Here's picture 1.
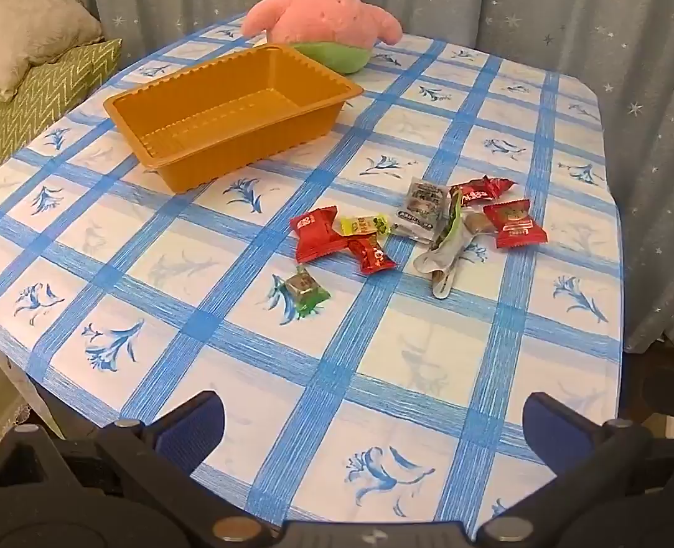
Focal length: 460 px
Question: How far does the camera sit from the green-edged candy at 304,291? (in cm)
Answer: 38.4

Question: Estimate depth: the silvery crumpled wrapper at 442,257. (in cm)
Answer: 40.9

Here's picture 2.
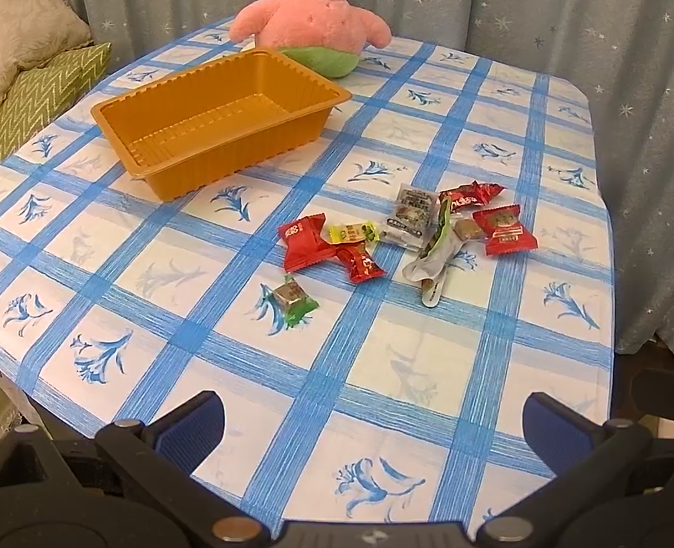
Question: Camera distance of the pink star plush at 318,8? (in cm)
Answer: 59.9

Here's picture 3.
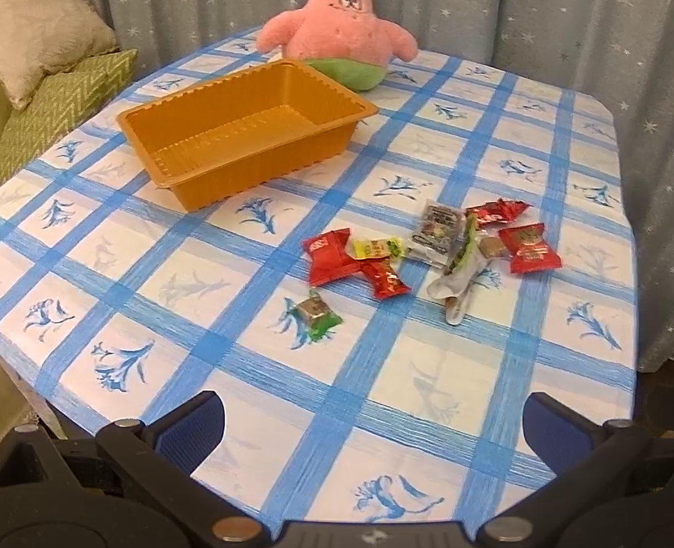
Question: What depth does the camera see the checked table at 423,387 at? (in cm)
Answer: 34.8

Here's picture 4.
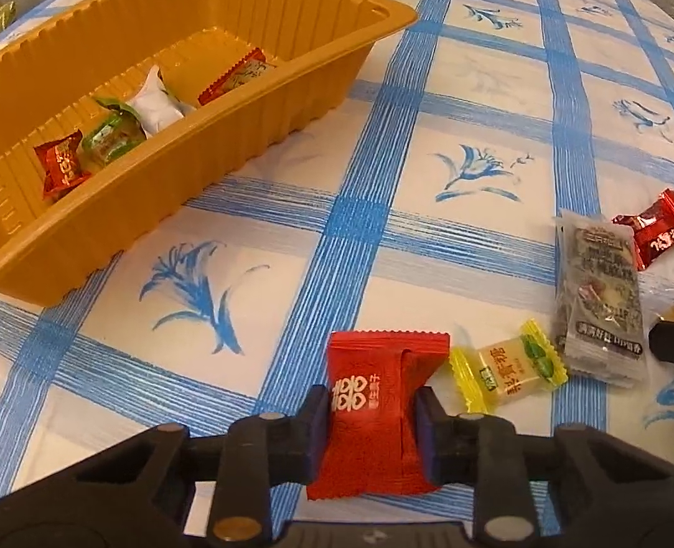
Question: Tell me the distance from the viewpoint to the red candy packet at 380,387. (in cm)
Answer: 14.7

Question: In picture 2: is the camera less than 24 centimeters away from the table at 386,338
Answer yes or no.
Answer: no

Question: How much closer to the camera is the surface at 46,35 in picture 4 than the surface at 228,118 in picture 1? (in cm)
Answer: 35.5

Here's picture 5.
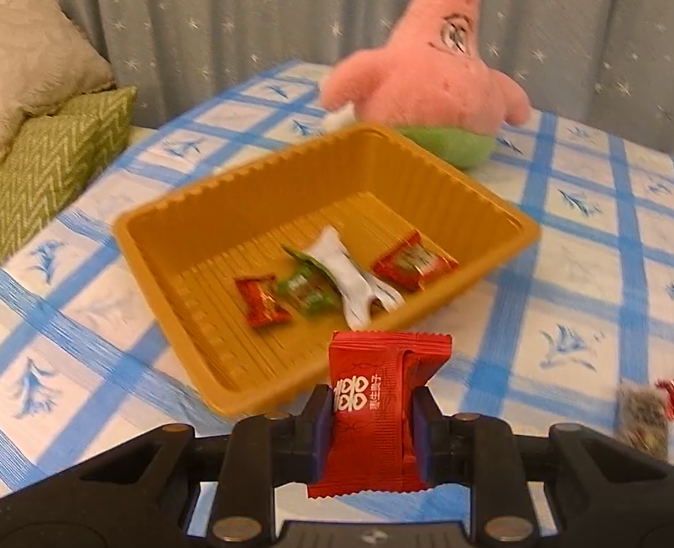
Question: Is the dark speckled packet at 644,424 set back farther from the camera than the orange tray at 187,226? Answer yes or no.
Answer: no

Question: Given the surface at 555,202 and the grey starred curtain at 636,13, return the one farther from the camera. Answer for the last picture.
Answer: grey starred curtain at 636,13

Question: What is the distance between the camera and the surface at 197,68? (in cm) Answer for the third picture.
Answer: 79.3

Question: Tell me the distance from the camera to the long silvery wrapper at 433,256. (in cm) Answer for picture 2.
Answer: 40.7

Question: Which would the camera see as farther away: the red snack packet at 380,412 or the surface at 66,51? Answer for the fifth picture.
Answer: surface at 66,51

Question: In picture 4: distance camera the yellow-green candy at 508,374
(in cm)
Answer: 16.8

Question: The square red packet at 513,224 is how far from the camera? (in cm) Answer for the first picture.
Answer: 42.8

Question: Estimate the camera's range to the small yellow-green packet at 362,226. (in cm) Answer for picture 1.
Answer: 44.4

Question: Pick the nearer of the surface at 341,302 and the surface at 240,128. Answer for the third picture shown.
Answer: surface at 341,302

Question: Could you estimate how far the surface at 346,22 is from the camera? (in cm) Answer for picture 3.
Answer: 60.8

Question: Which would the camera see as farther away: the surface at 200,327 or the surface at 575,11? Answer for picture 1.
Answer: surface at 575,11

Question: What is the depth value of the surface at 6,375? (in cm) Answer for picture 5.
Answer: 30.2

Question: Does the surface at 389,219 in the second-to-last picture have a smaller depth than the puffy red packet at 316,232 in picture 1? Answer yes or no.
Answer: yes

